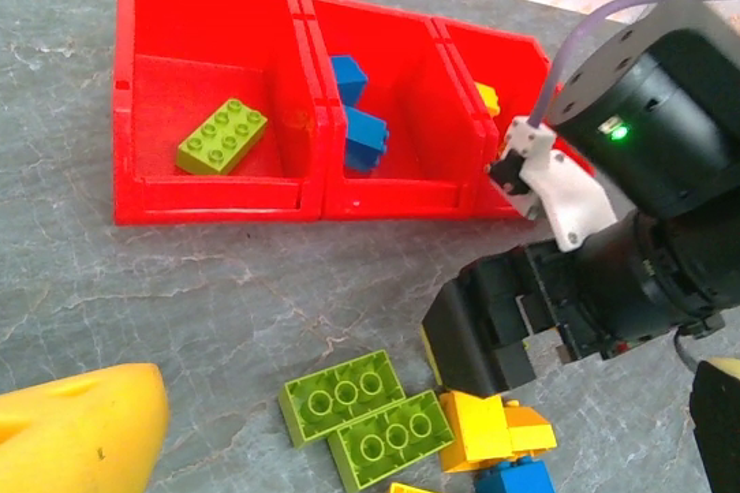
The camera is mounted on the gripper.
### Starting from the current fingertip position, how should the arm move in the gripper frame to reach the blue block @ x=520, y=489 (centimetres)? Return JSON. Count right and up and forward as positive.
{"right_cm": 5.4, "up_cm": -20.6, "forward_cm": 12.5}

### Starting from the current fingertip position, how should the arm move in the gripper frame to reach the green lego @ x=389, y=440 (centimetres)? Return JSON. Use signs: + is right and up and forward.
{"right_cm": -1.9, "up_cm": -18.7, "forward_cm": 14.1}

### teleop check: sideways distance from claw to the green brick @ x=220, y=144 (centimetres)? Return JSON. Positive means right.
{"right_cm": -14.0}

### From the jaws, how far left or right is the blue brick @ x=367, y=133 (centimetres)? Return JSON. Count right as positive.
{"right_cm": -4.4}

